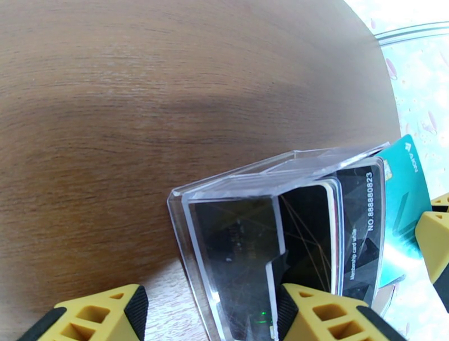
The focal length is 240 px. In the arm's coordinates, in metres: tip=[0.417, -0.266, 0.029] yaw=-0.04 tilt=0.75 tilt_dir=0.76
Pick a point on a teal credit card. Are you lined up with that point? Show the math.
Teal credit card: pixel (407, 193)
Going straight down, the gripper lands at: (209, 285)
Error right in the image ~ 0.090 m
Error up in the image ~ 0.039 m
Image right, in the arm's axes = (cos(yaw), sin(yaw)) = (cos(-0.04), sin(-0.04)) = (0.999, -0.040)
Image up, in the arm's axes = (-sin(yaw), cos(yaw)) = (0.040, 0.999)
Move = error right * image right + error up * image up = 0.090 * (0.999, -0.040) + 0.039 * (0.040, 0.999) = (0.091, 0.035) m
Goal = tip + move = (0.417, -0.266) + (0.091, 0.035) = (0.508, -0.231) m
Length of the move = sqrt(0.091**2 + 0.035**2) = 0.097 m
Lined up (within 0.02 m)? 0.097 >= 0.02, so no
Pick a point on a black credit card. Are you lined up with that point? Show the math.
Black credit card: pixel (362, 181)
Going straight down, the gripper lands at: (209, 285)
Error right in the image ~ 0.046 m
Error up in the image ~ 0.046 m
Image right, in the arm's axes = (cos(yaw), sin(yaw)) = (cos(-0.04), sin(-0.04)) = (0.999, -0.040)
Image up, in the arm's axes = (-sin(yaw), cos(yaw)) = (0.040, 0.999)
Move = error right * image right + error up * image up = 0.046 * (0.999, -0.040) + 0.046 * (0.040, 0.999) = (0.048, 0.044) m
Goal = tip + move = (0.417, -0.266) + (0.048, 0.044) = (0.465, -0.222) m
Length of the move = sqrt(0.048**2 + 0.044**2) = 0.065 m
Lined up (within 0.02 m)? 0.065 >= 0.02, so no
